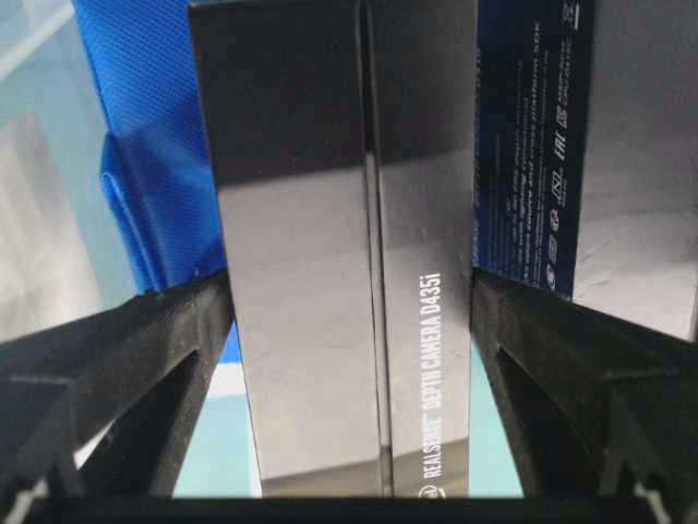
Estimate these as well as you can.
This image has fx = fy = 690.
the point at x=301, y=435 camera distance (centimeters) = 16.3
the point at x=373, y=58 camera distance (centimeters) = 13.1
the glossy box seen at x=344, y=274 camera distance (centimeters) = 14.9
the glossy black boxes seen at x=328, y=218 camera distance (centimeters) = 14.3
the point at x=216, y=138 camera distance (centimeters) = 13.3
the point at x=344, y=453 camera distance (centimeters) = 16.7
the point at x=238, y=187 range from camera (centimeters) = 13.8
